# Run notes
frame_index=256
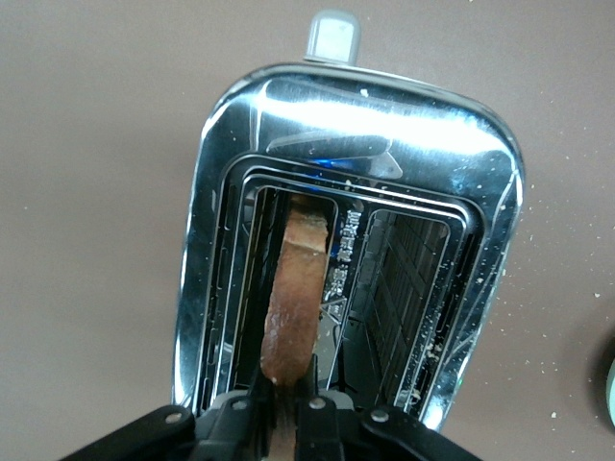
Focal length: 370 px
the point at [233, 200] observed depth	16.7cm
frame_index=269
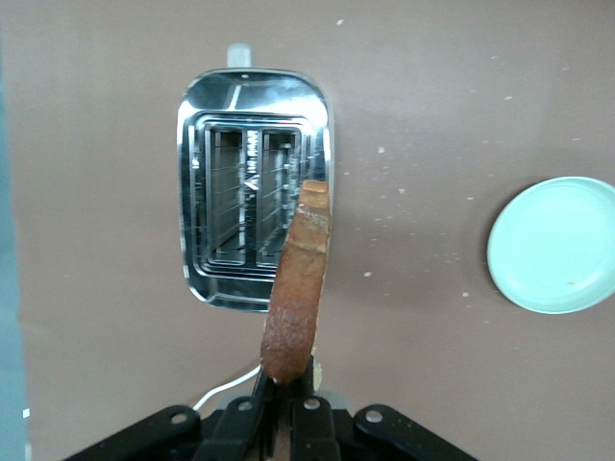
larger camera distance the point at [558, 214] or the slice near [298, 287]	the point at [558, 214]
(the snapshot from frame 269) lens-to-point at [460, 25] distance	48.2cm
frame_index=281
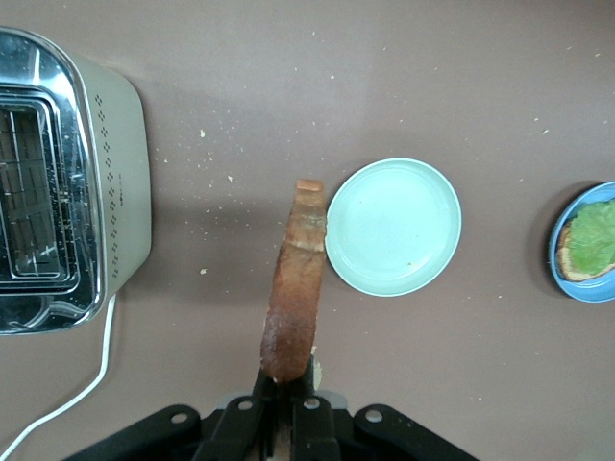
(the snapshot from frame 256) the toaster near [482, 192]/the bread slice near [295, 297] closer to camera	the bread slice
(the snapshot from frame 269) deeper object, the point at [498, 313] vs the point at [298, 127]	the point at [498, 313]
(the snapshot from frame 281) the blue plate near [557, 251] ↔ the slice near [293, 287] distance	57.9cm
